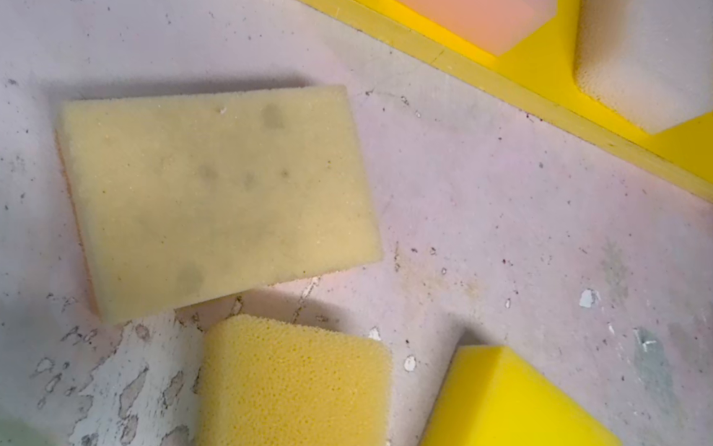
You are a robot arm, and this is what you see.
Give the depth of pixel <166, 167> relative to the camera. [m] Roughly 0.164 m from the viewpoint.
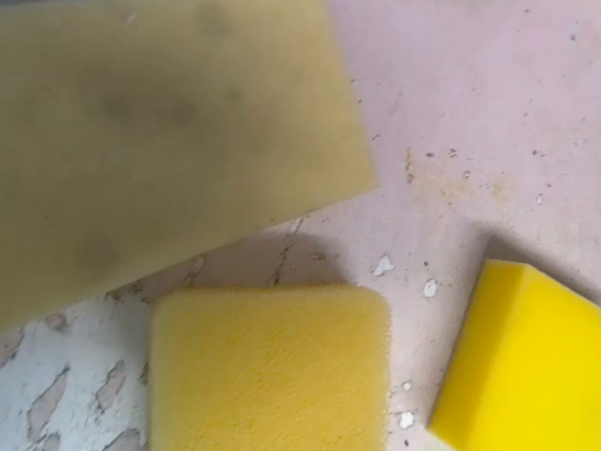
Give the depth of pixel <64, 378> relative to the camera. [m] Roughly 0.159 m from the viewpoint.
